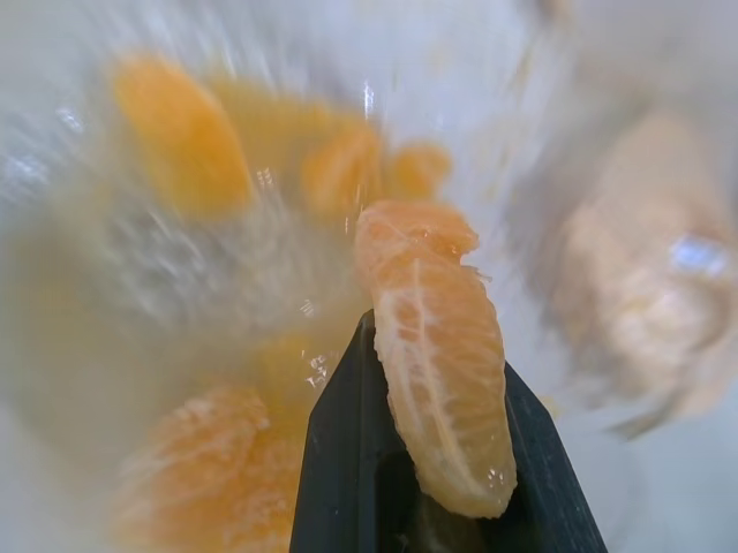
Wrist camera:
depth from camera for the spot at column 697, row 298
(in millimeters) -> 204
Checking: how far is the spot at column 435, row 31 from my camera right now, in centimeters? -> 17.5
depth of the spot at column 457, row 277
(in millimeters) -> 71
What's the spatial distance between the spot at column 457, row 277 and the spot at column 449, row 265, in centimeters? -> 0.3
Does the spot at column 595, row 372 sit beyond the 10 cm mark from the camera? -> yes
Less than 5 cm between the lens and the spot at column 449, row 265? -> no
